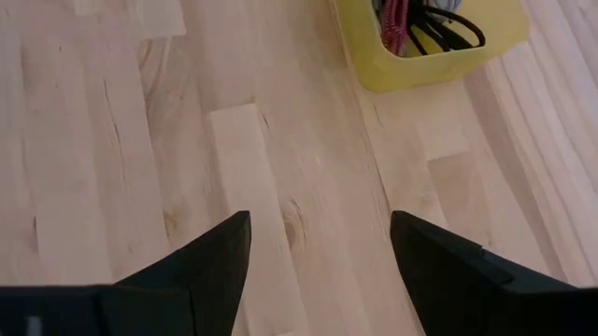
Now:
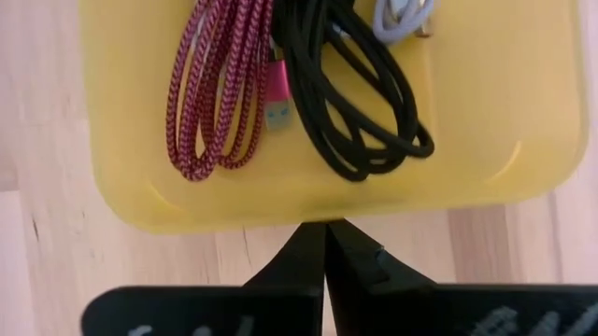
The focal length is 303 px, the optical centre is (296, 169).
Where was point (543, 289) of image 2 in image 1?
on the gripper
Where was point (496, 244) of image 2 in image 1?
[494, 106]
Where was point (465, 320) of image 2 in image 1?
on the gripper
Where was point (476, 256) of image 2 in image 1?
[486, 112]
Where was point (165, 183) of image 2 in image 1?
[333, 90]
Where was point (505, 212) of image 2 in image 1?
[493, 91]
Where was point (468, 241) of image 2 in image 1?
[481, 105]
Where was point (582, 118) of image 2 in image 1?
[512, 45]
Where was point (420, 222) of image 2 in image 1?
[457, 99]
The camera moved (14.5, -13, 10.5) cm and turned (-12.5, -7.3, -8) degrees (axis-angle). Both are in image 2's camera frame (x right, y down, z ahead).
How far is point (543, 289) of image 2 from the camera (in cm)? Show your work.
Same point in image 1: it moves with the camera, so can't triangulate
Estimated depth ≈ 3.5 cm
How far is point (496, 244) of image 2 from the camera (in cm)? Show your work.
Same point in image 1: (494, 106)
Lens distortion: small
Corrected for the turn = (494, 106) rotated by (12.5, 7.3, 8) degrees = (584, 59)
Parallax in y = 59 − 244 = -185 px
Pixels from centre = 59 − 169 = -110 px
Depth = (focal length × move down − pixels from centre × move ahead) ÷ parallax = (303 × (-13) − (-110) × 10.5) ÷ (-185) = (-3939 − (-1155)) ÷ (-185) = -2784 ÷ (-185) = 15.0 cm
